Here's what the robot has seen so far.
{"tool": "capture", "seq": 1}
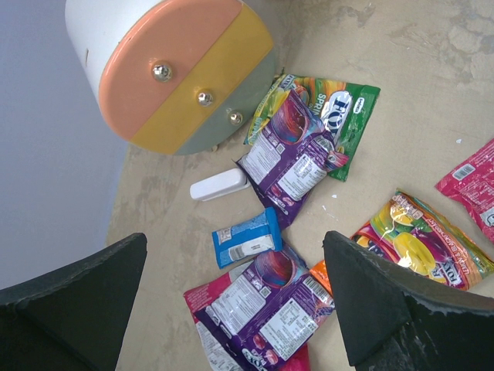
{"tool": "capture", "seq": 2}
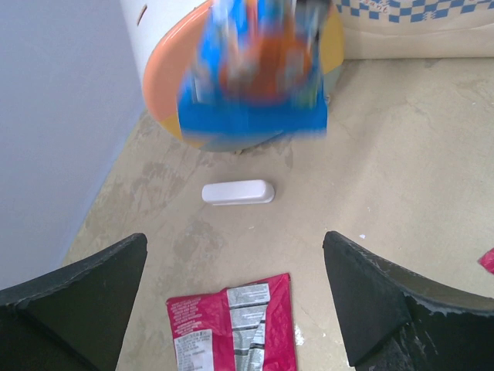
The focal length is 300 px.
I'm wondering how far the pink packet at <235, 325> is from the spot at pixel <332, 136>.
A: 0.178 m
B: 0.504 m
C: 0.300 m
C
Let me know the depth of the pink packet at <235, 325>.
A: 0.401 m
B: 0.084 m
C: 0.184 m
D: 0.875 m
A
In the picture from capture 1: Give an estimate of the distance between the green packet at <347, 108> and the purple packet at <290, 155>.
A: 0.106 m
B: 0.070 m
A
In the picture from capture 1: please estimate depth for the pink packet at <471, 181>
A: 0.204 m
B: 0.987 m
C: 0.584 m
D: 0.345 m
D
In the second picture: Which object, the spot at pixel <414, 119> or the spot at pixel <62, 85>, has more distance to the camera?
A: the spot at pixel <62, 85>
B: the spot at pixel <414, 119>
A
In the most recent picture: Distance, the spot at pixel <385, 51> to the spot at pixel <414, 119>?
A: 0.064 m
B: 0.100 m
B
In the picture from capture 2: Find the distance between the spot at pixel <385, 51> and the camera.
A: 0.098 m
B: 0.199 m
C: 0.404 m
C
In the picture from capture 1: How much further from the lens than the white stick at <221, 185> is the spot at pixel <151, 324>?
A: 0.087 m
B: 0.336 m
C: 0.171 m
A
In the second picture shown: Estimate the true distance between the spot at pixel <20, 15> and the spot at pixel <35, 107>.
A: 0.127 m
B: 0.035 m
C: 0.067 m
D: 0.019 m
A
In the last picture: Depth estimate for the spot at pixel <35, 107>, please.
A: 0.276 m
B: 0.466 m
B
